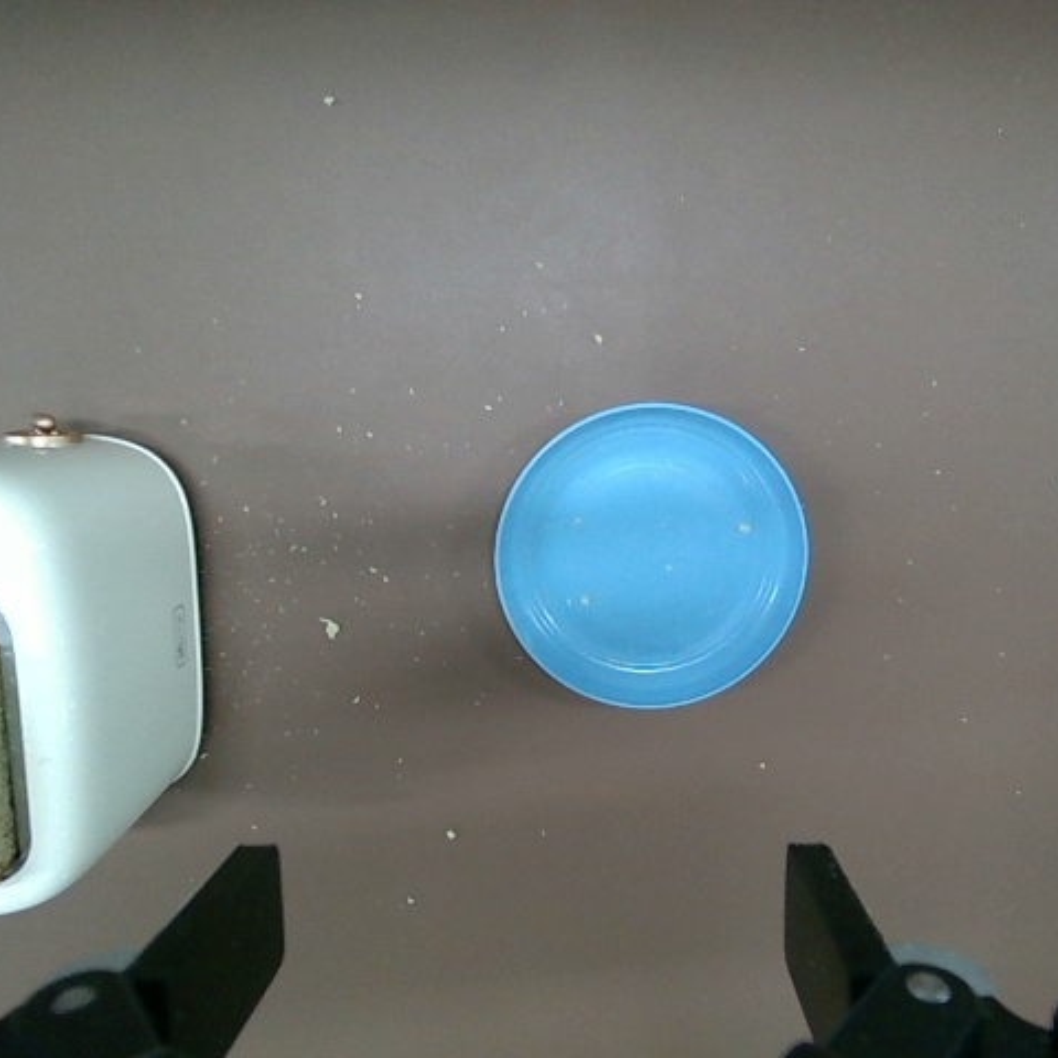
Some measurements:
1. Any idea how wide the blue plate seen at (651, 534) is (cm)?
20 cm.
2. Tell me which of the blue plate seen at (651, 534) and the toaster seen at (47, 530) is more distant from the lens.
The blue plate.
